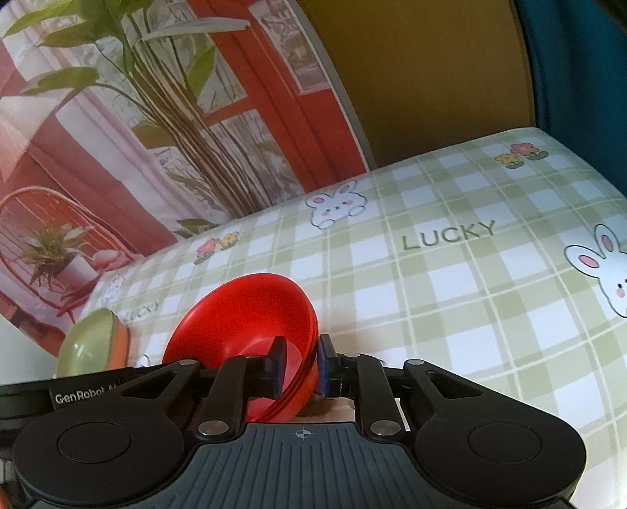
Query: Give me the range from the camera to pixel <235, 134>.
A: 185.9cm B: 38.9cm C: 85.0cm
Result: B
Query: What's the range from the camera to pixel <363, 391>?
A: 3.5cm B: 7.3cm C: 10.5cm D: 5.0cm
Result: B
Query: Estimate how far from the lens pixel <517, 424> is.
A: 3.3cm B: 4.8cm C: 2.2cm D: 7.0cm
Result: B
